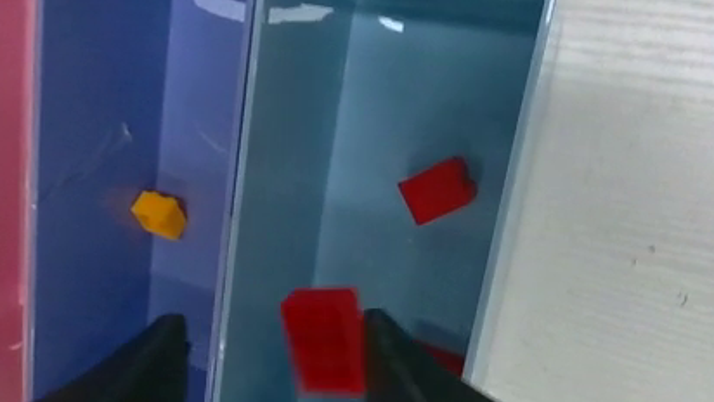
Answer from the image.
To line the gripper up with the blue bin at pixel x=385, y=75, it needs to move 3.6 centimetres right.
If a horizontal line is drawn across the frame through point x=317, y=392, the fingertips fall above it.
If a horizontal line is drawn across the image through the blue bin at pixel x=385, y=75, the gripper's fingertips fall below it.
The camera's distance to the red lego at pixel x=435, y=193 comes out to 22.3 centimetres.
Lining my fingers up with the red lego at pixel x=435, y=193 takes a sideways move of 5.0 centimetres right.
